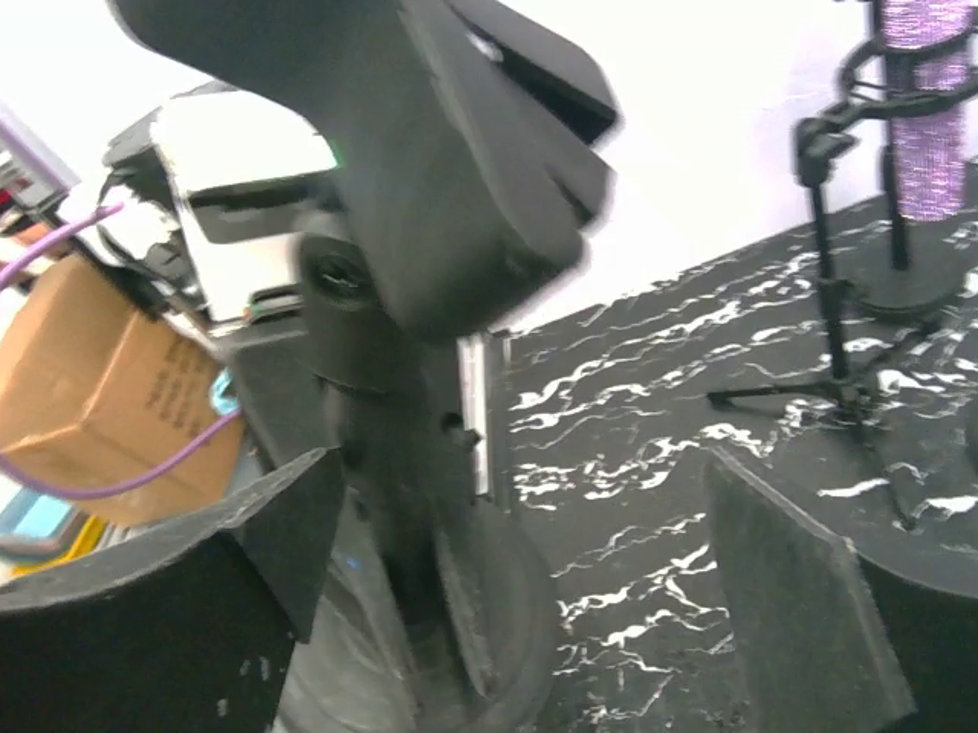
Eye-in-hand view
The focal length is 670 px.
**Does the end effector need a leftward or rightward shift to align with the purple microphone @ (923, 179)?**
right

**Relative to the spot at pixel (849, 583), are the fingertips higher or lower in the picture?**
higher

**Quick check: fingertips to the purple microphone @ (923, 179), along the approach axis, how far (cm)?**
approximately 29.2 cm

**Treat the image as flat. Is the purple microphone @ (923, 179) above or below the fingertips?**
above

